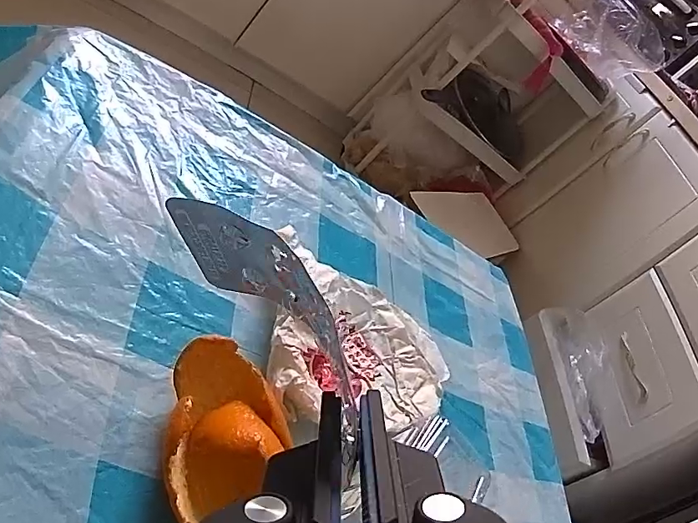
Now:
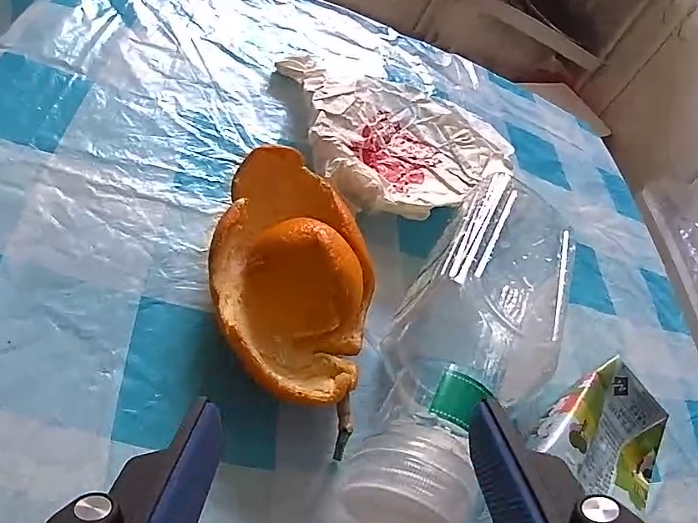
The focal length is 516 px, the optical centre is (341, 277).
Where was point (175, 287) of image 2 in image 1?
[127, 453]
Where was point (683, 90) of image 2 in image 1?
[596, 219]
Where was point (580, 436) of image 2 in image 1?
out of view
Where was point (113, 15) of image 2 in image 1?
[81, 129]
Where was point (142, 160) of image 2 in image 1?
[98, 315]
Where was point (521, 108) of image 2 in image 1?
[440, 257]
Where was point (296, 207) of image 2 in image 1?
[237, 392]
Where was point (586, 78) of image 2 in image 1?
[504, 190]
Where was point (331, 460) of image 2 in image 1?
out of view
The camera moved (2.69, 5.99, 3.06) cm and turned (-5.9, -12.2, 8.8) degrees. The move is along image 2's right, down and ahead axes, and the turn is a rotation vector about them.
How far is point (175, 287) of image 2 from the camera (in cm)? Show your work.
Match in image 1: (127, 453)
Lens distortion: too large to triangulate
Depth by eye ~ 18.9 cm
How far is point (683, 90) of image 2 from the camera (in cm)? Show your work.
Match in image 1: (596, 219)
Lens distortion: too large to triangulate
Depth by eye ~ 84.3 cm
